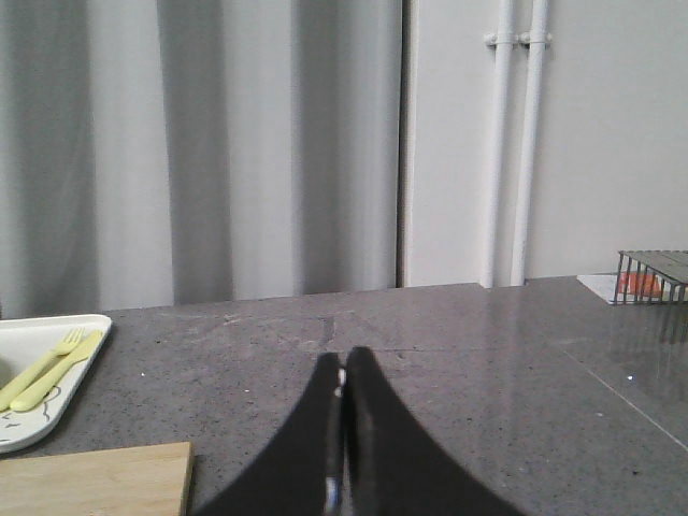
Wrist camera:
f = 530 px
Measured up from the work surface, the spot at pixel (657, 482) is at 0.0 cm.
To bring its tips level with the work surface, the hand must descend 21.3 cm.
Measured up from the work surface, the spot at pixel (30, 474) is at 1.8 cm.
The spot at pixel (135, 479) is 1.8 cm above the work surface.
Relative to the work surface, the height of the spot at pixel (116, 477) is 1.8 cm.
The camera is 27.5 cm above the work surface.
